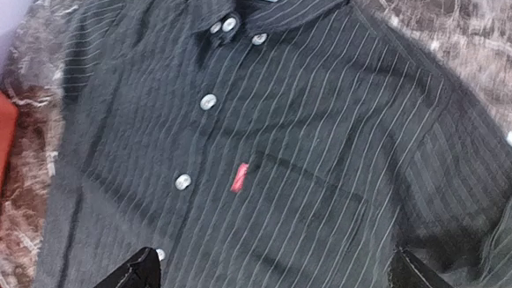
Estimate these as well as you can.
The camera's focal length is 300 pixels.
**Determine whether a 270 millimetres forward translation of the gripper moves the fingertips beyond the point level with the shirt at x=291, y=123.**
Yes

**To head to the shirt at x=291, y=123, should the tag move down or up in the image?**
up

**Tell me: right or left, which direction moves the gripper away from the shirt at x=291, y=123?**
left

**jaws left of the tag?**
No

